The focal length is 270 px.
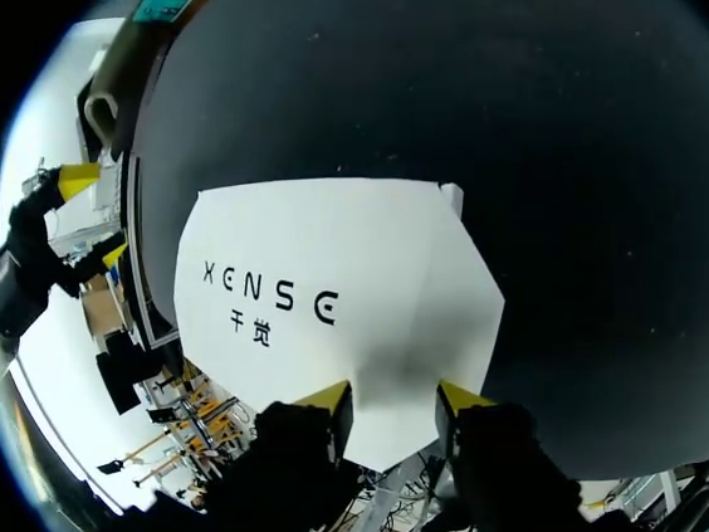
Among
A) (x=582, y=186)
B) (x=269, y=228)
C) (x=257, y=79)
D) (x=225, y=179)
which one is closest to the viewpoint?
(x=582, y=186)

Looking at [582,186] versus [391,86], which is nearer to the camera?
[582,186]

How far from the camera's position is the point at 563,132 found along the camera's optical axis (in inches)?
3.59

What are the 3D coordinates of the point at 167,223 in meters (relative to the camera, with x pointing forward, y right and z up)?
(0.353, -0.312, 0.074)

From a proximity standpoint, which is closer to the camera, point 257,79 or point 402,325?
point 402,325

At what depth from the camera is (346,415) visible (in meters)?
0.096

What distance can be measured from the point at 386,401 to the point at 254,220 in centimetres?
12.8

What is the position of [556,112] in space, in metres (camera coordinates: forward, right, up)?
(0.090, 0.101, 0.084)

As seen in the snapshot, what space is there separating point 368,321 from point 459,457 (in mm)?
71

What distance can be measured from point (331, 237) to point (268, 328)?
68 mm

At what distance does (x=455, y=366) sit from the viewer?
0.355 ft

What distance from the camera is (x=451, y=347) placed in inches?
4.25

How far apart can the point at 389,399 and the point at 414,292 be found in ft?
0.182

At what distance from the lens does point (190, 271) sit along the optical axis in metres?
0.194

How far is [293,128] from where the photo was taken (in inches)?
7.12

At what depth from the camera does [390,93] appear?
138 millimetres

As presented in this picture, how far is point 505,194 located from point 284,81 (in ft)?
0.638

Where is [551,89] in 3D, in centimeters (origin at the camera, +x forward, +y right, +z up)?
(8.8, 10.0, 9.9)

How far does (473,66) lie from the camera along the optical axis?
0.108 metres

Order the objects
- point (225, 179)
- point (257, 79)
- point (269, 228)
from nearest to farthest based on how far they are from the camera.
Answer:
point (269, 228) < point (257, 79) < point (225, 179)

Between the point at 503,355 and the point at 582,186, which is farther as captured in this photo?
the point at 503,355

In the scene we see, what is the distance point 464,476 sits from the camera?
5.5cm

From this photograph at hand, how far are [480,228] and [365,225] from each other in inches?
2.44
